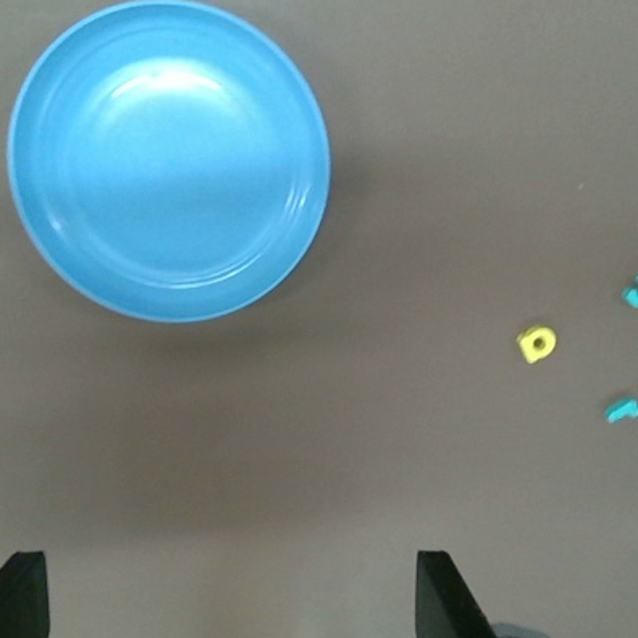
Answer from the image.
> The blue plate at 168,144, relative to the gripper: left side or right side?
I'd say left.
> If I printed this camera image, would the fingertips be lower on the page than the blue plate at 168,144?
Yes.
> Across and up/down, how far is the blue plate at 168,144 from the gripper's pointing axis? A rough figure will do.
Move the gripper 6 centimeters to the left and 16 centimeters up.
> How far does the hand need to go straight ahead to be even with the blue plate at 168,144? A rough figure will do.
Roughly 25 centimeters ahead of the tips.
